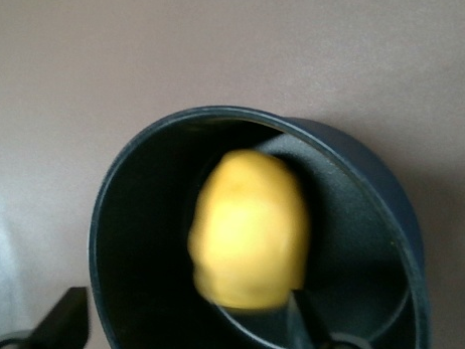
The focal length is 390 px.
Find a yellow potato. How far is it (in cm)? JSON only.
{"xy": [250, 229], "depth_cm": 20.1}
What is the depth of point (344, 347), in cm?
10.8
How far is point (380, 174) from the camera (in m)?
0.18
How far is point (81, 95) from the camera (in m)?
0.33
